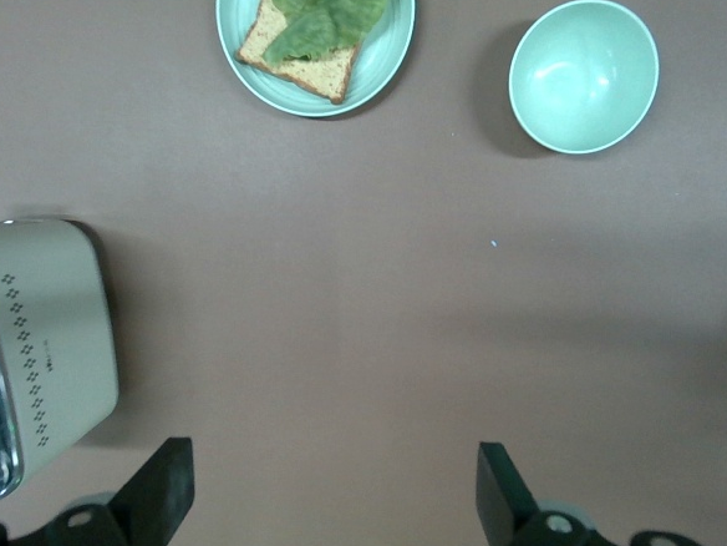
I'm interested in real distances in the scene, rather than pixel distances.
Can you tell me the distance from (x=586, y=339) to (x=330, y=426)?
1.035 feet

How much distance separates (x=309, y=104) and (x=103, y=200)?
261mm

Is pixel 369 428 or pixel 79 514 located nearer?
pixel 79 514

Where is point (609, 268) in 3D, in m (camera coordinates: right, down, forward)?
(0.269, -0.005, 0.524)

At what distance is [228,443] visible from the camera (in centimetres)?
59.4

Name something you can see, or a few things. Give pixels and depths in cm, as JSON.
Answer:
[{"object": "toaster", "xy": [51, 329], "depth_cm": 46.8}]

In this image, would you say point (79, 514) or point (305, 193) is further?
point (305, 193)

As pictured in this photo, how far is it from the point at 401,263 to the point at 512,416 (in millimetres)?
224

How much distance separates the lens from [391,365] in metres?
0.561

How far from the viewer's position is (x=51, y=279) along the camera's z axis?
1.560ft

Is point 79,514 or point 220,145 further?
point 220,145

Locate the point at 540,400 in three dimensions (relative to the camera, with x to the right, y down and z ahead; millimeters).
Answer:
(207, 149, 555)

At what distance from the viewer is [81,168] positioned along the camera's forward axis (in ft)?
1.794

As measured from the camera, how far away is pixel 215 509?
613 mm

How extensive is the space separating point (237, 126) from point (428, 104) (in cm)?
20.7

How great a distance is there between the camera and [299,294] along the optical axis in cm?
55.4

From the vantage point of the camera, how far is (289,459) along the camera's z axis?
59.2 centimetres

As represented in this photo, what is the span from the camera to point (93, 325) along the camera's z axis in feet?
1.744
